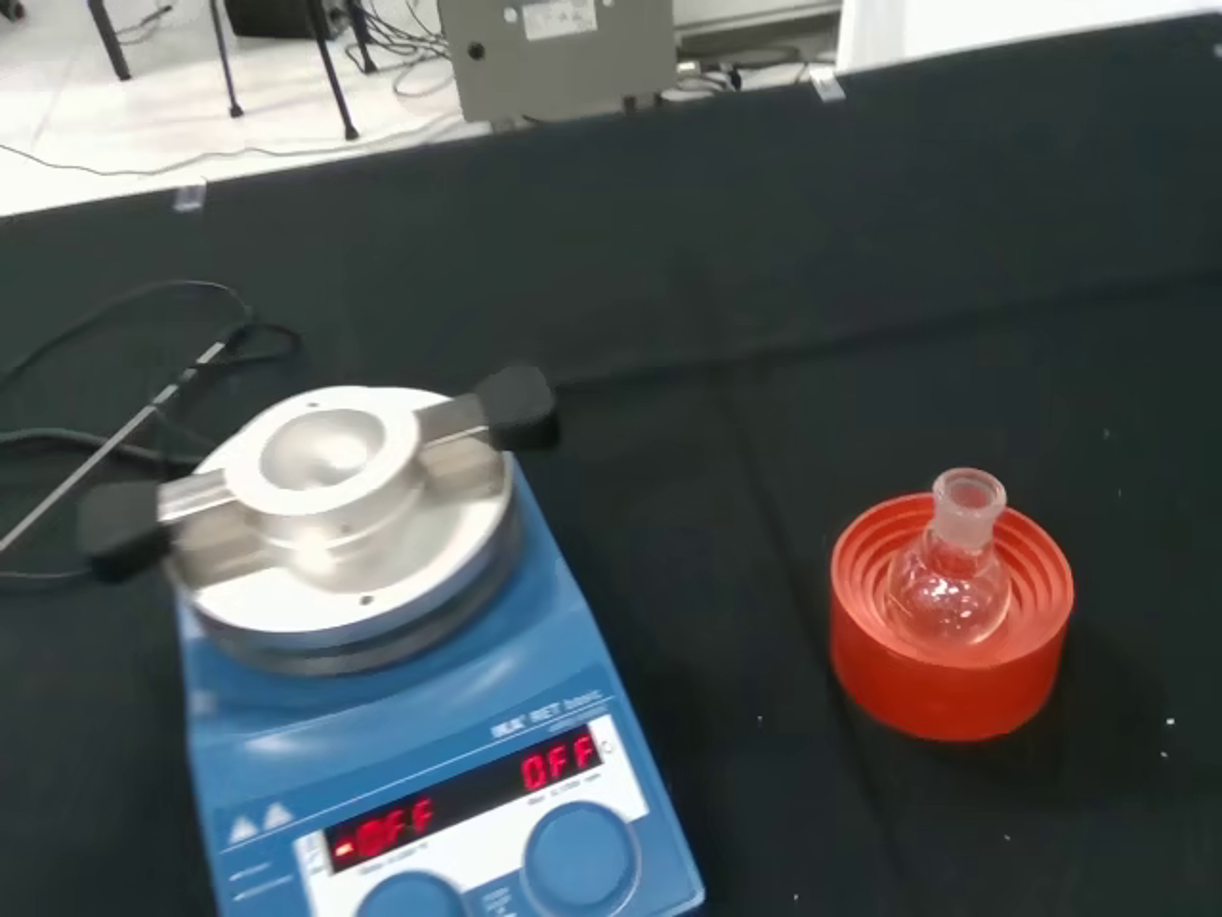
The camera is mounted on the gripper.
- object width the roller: No roller visible
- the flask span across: 4 cm
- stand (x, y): column 942, row 700
